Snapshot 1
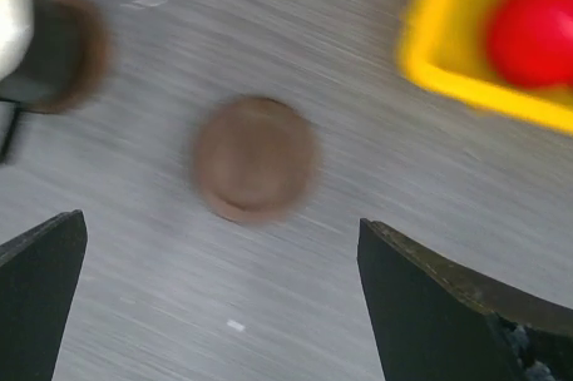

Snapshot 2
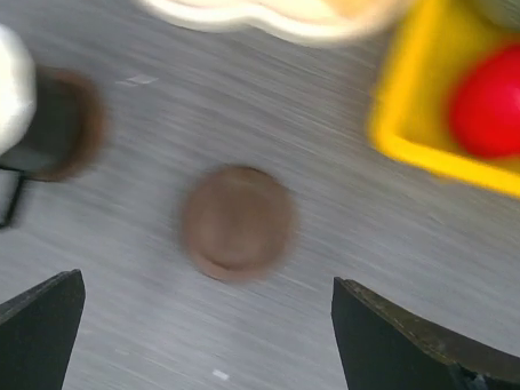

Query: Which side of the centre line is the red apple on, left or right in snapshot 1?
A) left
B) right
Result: B
